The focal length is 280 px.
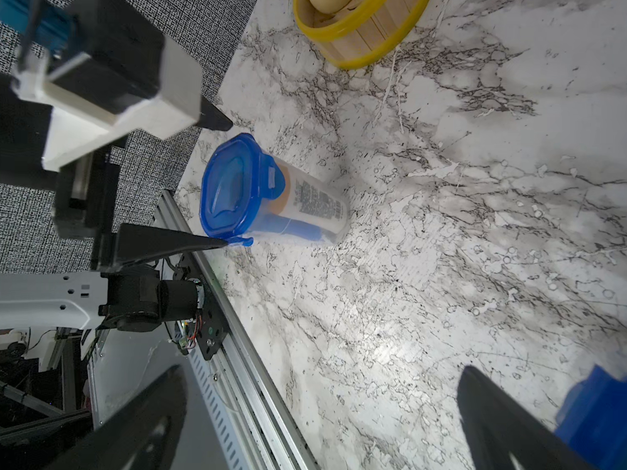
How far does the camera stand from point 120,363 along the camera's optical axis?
0.706 m

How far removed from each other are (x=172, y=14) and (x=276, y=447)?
2.322ft

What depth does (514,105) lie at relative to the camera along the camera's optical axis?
0.232 m

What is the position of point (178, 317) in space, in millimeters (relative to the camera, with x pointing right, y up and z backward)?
(-220, -125, -471)

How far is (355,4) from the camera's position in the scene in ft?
1.057

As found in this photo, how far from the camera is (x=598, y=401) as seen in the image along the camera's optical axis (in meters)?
0.085

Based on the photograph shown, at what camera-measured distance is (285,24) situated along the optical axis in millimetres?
473

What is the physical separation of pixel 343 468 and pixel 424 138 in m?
0.325

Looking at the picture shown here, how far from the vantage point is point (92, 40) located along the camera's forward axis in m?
0.098

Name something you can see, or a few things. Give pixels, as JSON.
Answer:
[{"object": "clear jar", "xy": [306, 208]}]

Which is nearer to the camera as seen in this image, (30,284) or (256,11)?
(30,284)

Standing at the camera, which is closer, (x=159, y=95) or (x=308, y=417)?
(x=159, y=95)

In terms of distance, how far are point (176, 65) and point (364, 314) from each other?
258 mm

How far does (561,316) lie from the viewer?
19.6 cm

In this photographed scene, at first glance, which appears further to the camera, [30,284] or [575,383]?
[30,284]

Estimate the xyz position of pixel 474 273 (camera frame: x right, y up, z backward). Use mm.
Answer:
(139, -30, -236)

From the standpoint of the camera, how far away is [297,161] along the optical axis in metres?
0.403

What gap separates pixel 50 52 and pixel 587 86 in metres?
0.327
